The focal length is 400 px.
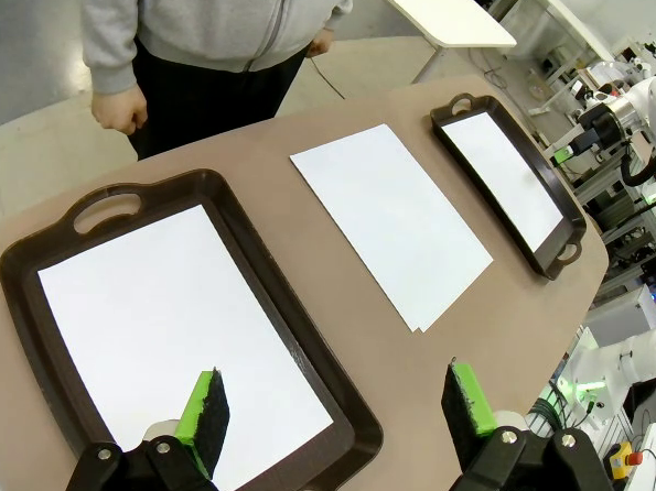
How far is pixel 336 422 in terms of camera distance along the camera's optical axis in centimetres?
41.4

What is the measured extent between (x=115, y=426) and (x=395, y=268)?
0.400m

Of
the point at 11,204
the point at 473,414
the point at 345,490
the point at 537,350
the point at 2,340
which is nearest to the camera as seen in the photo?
the point at 473,414

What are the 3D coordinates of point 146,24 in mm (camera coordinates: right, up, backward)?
(-261, 321, -471)

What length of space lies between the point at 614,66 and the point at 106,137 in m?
2.641

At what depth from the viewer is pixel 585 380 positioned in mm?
746

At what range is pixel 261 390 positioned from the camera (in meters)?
0.398

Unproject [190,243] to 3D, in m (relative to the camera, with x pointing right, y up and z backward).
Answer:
(-0.157, 0.002, -0.436)

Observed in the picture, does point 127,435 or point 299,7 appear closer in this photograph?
point 127,435

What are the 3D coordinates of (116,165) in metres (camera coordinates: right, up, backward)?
(-0.824, 0.315, -1.380)

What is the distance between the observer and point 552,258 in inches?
27.73

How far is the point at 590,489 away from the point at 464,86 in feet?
3.125

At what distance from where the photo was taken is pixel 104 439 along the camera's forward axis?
12.13 inches

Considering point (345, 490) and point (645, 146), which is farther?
point (645, 146)

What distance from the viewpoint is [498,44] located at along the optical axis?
1.155 metres

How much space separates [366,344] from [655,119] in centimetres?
70.5

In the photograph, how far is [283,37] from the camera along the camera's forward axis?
1.814 ft

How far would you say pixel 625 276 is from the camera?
1.817 meters

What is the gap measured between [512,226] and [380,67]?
2.024 meters

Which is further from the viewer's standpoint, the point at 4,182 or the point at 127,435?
the point at 4,182

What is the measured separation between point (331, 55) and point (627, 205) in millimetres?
2035

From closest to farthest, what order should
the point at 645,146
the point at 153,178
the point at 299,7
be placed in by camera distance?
the point at 153,178, the point at 299,7, the point at 645,146

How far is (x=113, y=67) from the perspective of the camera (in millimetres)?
445
